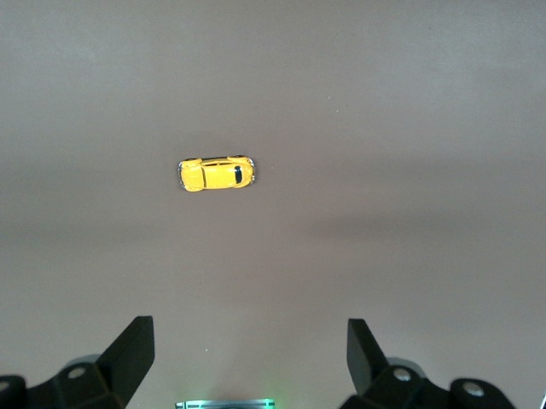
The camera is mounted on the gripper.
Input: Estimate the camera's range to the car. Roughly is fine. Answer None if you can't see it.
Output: 466 mm
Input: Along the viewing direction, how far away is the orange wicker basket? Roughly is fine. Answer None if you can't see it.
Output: None
